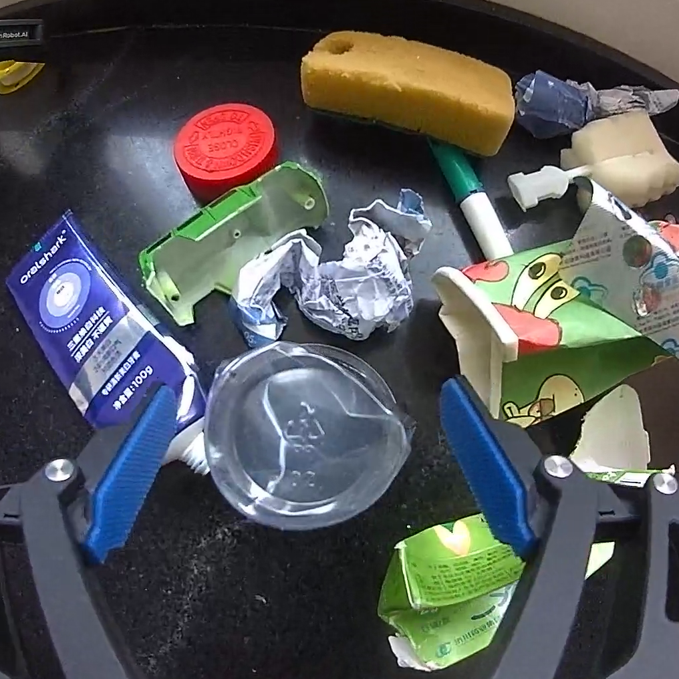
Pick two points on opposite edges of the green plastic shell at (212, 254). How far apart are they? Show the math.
Real size ≈ 8.1 cm
Endpoints: (153, 296), (319, 178)
Size in the image = √((319 - 153)² + (296 - 178)²) = 204 px
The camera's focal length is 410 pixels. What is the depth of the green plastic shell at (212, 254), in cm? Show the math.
Distance from the camera = focal length · real size / size in the image = 410 · 8.1 / 204 = 16.3 cm
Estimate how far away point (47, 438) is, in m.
0.15
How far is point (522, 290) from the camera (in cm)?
12.2
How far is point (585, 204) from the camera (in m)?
0.18
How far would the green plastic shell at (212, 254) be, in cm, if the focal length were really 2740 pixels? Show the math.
Distance from the camera = focal length · real size / size in the image = 2740 · 8.1 / 204 = 108.8 cm
